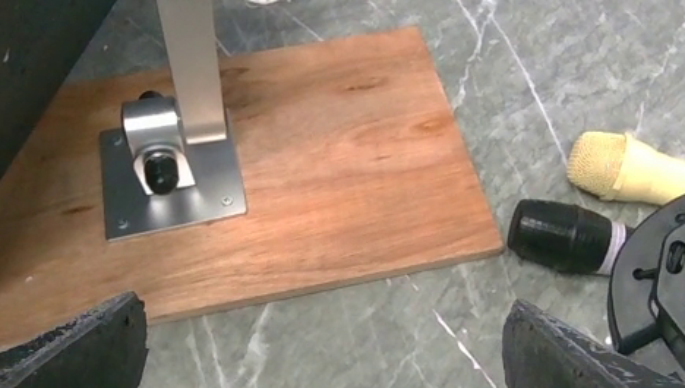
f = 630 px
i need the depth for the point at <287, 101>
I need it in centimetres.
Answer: Depth: 50.9 cm.
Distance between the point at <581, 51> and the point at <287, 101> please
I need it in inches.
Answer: That's roughly 10.2 in.
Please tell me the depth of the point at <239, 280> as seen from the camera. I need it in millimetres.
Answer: That's 425 mm.
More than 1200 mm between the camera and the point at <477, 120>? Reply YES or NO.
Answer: NO
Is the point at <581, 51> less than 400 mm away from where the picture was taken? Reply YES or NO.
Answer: NO
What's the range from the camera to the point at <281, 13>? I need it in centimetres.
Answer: Roughly 58.2 cm.
